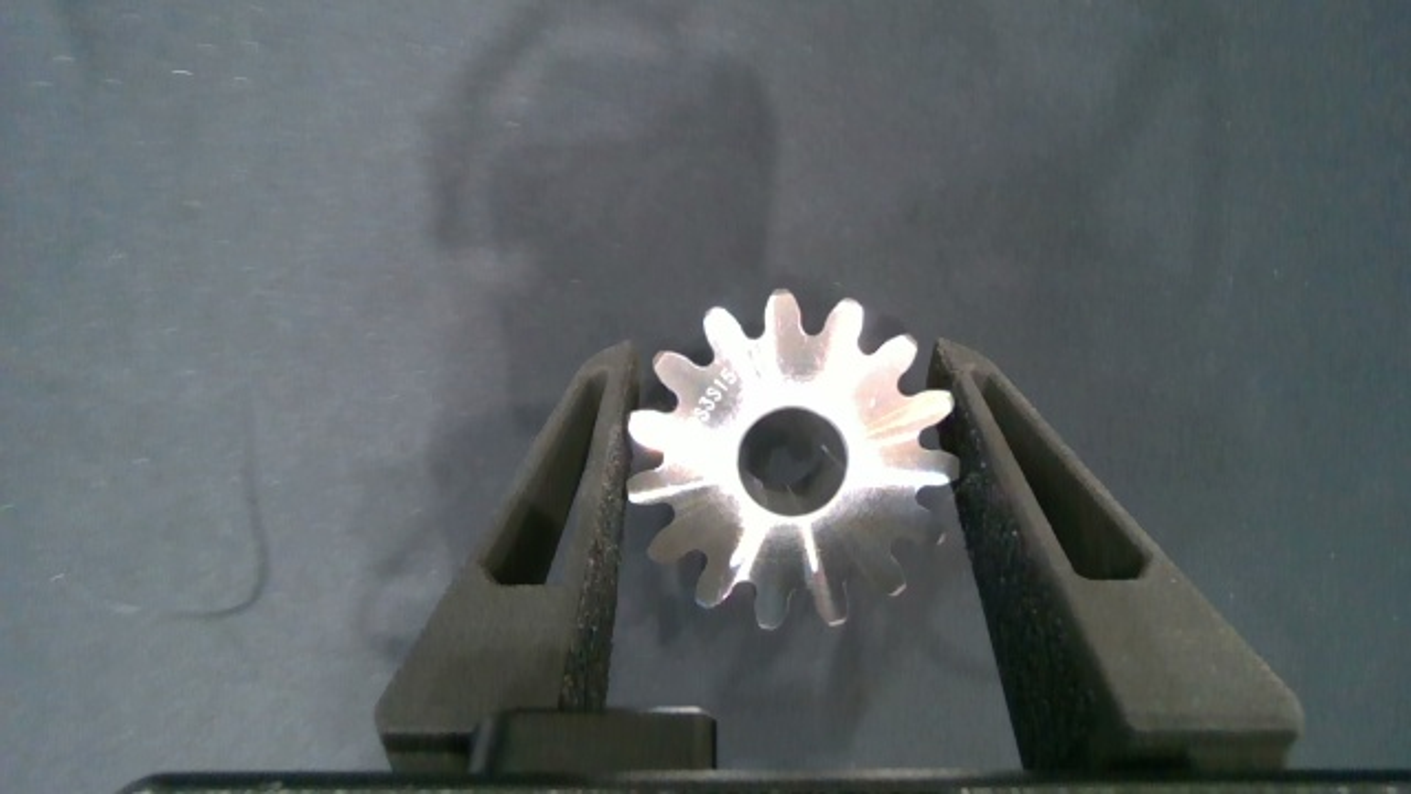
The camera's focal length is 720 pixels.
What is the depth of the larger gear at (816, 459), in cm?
10.6
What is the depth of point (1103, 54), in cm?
13.6
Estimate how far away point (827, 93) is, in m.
0.132
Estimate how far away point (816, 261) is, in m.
0.142
